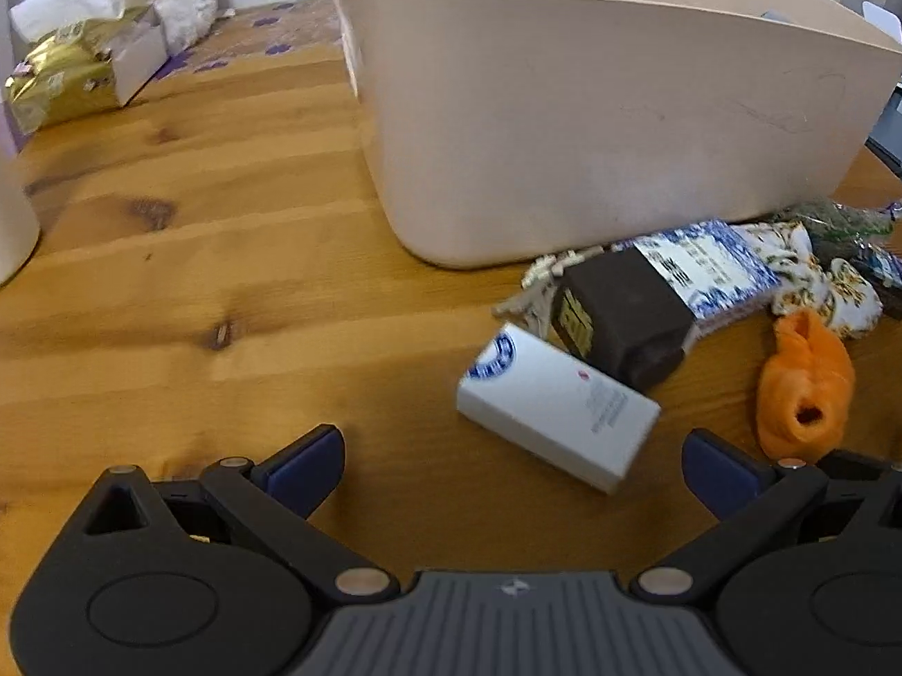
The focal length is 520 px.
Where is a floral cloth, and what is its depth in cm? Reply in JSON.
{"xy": [846, 304], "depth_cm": 19.6}
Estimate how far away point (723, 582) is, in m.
0.06
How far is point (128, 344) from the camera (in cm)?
17.2
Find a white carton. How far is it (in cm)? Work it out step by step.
Pixel: (527, 391)
Edge pixels: (475, 362), (636, 451)
Size in pixels = sqrt((636 - 475)**2 + (451 - 362)**2) = 184 px
Real size ~ 5.9 cm
Depth = focal length * real size / size in pixels = 520 * 5.9 / 184 = 16.7 cm
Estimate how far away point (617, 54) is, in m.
0.15
